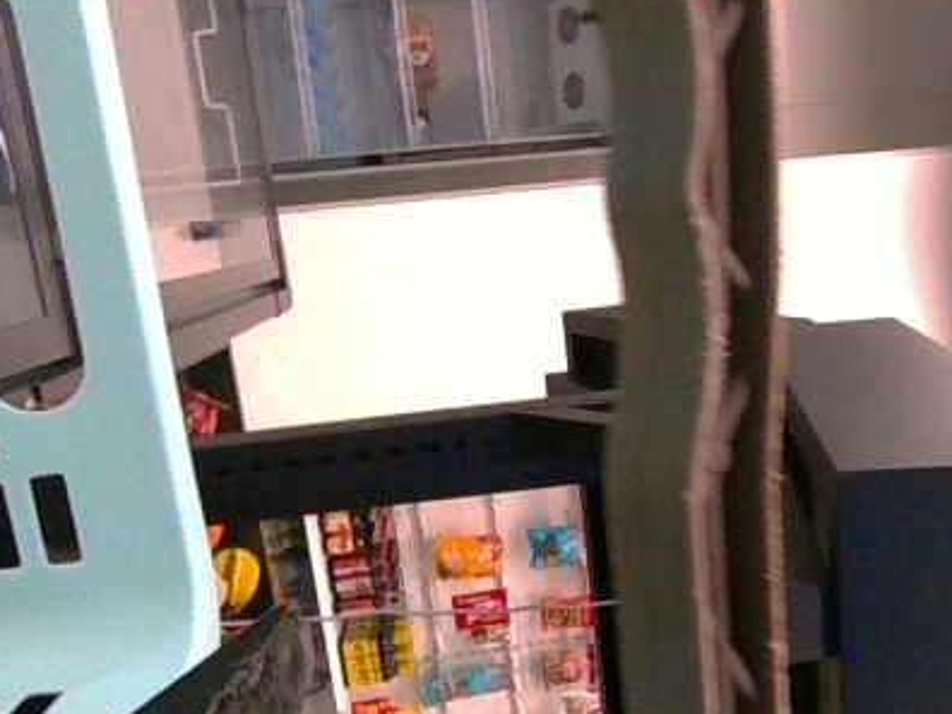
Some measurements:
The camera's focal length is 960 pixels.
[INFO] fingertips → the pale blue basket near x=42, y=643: 21.6 centimeters
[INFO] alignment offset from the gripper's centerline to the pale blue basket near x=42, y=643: 15.5 centimeters to the left / 10.0 centimeters down
